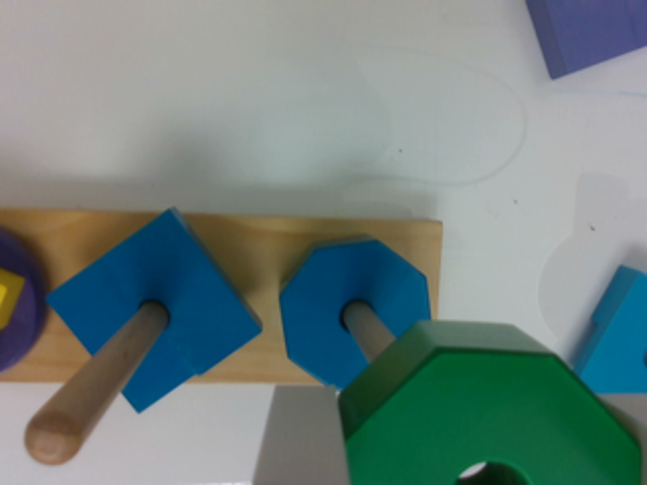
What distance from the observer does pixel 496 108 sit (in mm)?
332

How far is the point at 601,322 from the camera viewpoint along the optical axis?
339 mm

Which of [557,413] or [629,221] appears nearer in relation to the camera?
[557,413]

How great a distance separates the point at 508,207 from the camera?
0.338 metres

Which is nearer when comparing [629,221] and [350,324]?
[350,324]

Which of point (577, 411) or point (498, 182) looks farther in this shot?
point (498, 182)

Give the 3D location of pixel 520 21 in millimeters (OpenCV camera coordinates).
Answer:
(103, -116, 328)

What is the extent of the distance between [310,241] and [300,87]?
0.081m

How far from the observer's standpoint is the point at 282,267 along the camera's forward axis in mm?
316

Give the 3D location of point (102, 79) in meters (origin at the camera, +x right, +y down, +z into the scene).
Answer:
(-0.113, -0.082, 0.317)

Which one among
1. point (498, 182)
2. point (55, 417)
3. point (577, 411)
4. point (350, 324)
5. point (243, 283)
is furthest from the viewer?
point (498, 182)

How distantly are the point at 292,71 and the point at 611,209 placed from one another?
189 millimetres

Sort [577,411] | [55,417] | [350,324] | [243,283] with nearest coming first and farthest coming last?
[577,411], [55,417], [350,324], [243,283]

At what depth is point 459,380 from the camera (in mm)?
103

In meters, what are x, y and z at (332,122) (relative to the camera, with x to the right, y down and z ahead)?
(0.004, -0.063, 0.327)

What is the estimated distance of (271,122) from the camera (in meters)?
0.325

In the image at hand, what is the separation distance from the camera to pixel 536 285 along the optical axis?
34.5cm

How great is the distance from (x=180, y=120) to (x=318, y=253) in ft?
0.347

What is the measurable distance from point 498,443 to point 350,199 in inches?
9.24

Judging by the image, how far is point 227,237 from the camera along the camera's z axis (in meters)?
0.312

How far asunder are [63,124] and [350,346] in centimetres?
18.4

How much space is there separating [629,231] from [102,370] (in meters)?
0.286

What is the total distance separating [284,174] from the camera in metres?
0.328
